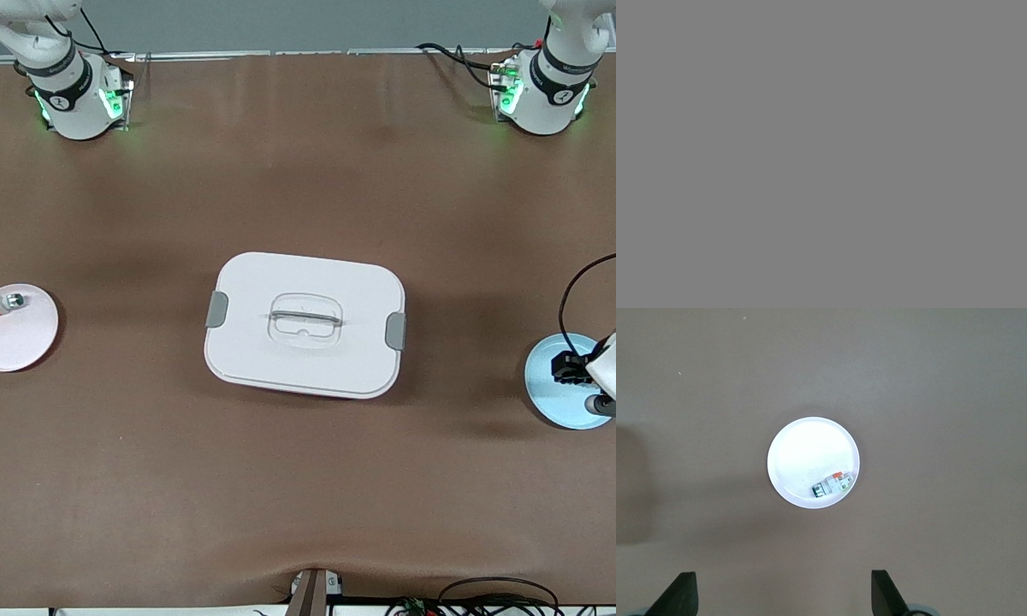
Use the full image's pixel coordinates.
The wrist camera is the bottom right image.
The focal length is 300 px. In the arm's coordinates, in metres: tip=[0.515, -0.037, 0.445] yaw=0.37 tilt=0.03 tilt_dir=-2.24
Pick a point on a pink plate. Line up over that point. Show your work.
Pink plate: pixel (802, 456)
Spot straight below the gripper: (802, 469)
Error right in the image ≈ -0.001 m
Error up in the image ≈ 0.026 m
Image right, in the arm's axes = (cos(yaw), sin(yaw)) = (cos(0.37), sin(0.37)) = (0.932, 0.362)
Image up, in the arm's axes = (-sin(yaw), cos(yaw)) = (-0.362, 0.932)
Move = error right * image right + error up * image up = -0.001 * (0.932, 0.362) + 0.026 * (-0.362, 0.932) = (-0.010, 0.024) m
Goal = tip + move = (0.515, -0.037) + (-0.010, 0.024) = (0.505, -0.013) m
Distance to move = sqrt((-0.010)^2 + 0.024^2) = 0.026 m
Lined up before the move (within 0.02 m)? 0.026 >= 0.02, so no
